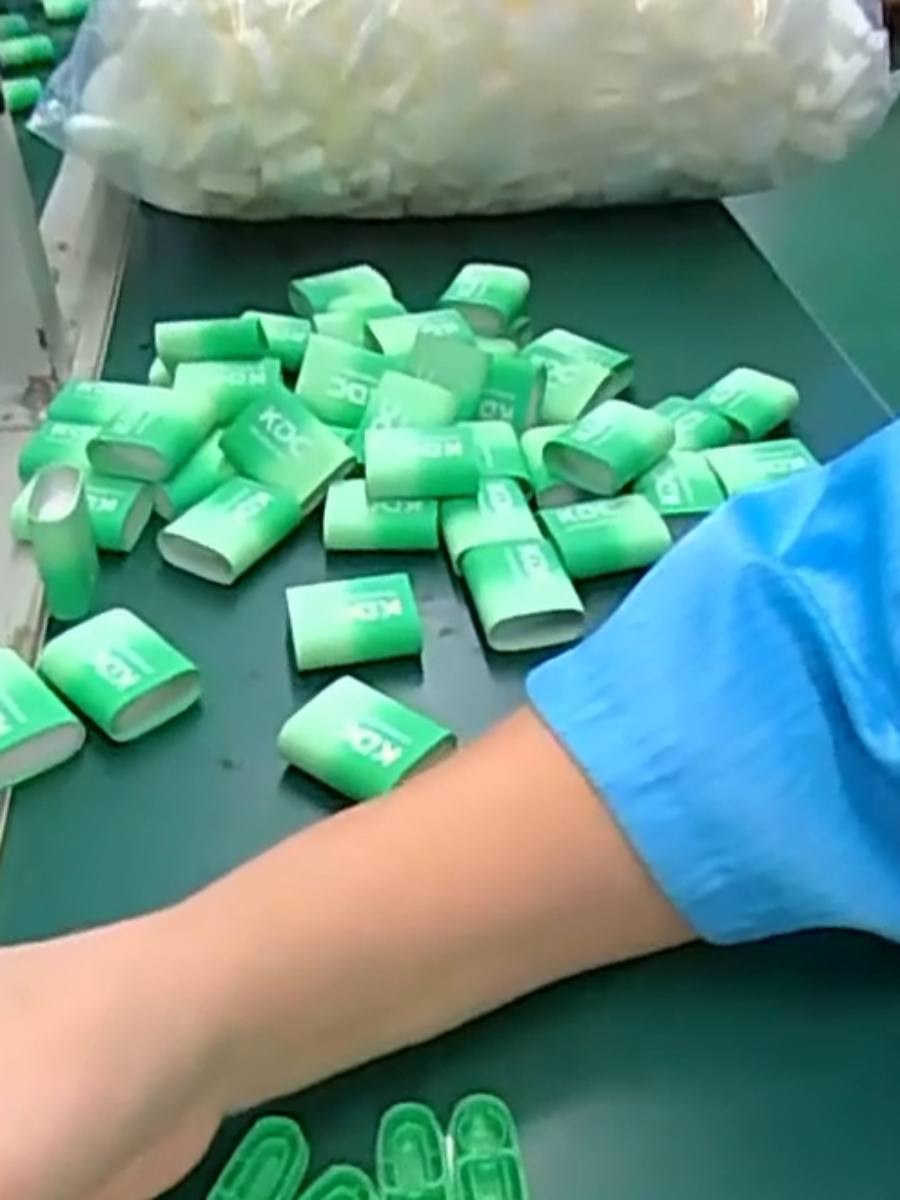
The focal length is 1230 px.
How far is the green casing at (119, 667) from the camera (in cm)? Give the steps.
Opposite edges: (70, 626), (172, 719)
Actual span ~ 4.4 cm
Span in the image = sqrt((172 - 70)**2 + (719 - 626)**2) = 138 px
Depth = focal length * actual span / span in the image = 1230 * 4.4 / 138 = 39.2 cm
